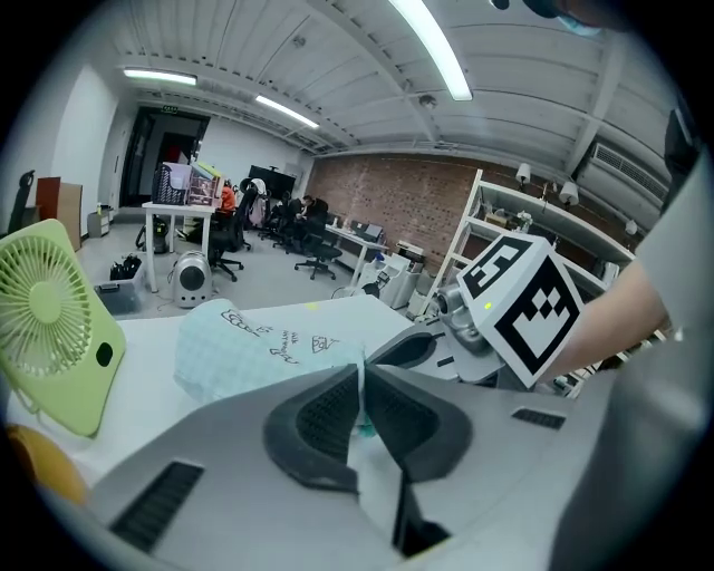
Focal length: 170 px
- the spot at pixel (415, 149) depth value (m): 2.27
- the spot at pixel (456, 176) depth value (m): 2.04
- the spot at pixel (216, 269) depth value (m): 1.68
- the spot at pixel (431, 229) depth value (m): 2.38
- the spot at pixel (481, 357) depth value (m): 0.10
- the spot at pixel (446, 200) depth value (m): 2.18
